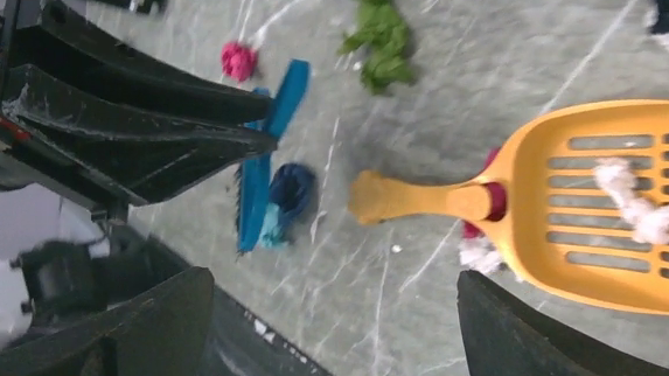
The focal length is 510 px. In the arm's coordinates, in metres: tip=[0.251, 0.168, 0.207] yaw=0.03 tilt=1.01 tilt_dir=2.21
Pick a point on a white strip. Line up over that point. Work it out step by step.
White strip: at (666, 210)
Where the gripper would land: (571, 220)
Gap right in the image ≈ 0.053 m
Gap up in the image ≈ 0.010 m
Image right, in the arm's axes = (cos(yaw), sin(yaw)) = (cos(0.03), sin(0.03)) = (1.000, 0.030)
Image up, in the arm's axes = (-sin(yaw), cos(yaw)) = (-0.030, 1.000)
Move = gap right × image right + gap up × image up = 0.053 × (1.000, 0.030) + 0.010 × (-0.030, 1.000) = (0.053, 0.012) m
Target = tip + move = (0.251, 0.168) + (0.053, 0.012) = (0.304, 0.180) m
Distance to move = √(0.053² + 0.012²) = 0.054 m
Lined up before moving (within 0.02 m)? 0.054 ≥ 0.02, so no
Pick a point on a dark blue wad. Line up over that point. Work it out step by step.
Dark blue wad: at (292, 186)
Where the gripper would land: (571, 220)
Gap right in the image ≈ -0.223 m
Gap up in the image ≈ 0.014 m
Image right, in the arm's axes = (cos(yaw), sin(yaw)) = (cos(0.03), sin(0.03)) = (1.000, 0.030)
Image up, in the arm's axes = (-sin(yaw), cos(yaw)) = (-0.030, 1.000)
Move = gap right × image right + gap up × image up = -0.223 × (1.000, 0.030) + 0.014 × (-0.030, 1.000) = (-0.223, 0.007) m
Target = tip + move = (0.251, 0.168) + (-0.223, 0.007) = (0.028, 0.175) m
Distance to move = √((-0.223)² + 0.007²) = 0.223 m
Lined up before moving (within 0.02 m)? 0.223 ≥ 0.02, so no
